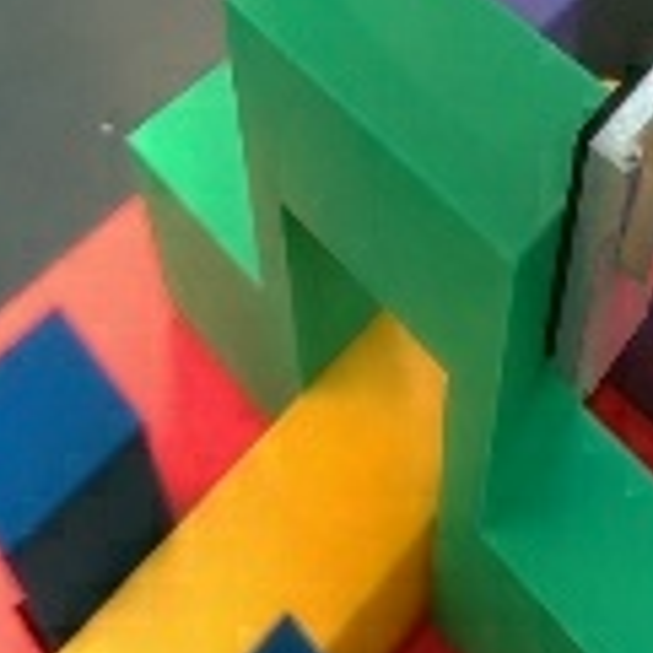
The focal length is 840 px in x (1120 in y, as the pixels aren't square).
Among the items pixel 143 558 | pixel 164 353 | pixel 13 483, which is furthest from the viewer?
pixel 164 353

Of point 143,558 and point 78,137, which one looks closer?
point 143,558

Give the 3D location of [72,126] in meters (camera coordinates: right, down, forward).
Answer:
(-0.104, -0.062, 0.360)

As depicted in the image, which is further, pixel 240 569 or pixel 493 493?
pixel 240 569

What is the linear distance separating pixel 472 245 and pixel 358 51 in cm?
3.3

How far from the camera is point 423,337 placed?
137mm

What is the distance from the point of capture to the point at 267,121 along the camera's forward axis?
0.486 ft

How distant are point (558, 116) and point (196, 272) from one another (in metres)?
0.112

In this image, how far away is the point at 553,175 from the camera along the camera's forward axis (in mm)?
117

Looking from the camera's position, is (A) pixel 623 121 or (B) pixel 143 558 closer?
(A) pixel 623 121

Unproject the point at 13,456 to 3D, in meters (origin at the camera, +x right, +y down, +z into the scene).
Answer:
(-0.055, 0.017, 0.153)

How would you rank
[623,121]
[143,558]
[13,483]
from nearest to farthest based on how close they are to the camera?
[623,121] < [13,483] < [143,558]

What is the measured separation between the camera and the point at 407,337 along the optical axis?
0.632ft

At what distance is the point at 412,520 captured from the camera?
17.0 cm

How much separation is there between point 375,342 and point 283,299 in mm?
27

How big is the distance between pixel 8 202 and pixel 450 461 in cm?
24.7

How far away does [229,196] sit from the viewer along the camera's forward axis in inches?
7.80

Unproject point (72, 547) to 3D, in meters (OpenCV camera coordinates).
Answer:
(-0.046, 0.030, 0.157)

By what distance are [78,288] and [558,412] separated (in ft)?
0.486

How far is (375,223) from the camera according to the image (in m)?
0.134

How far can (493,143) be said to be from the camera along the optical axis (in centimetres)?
12.1

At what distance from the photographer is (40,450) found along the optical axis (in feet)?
0.503

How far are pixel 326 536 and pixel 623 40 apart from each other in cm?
23.1
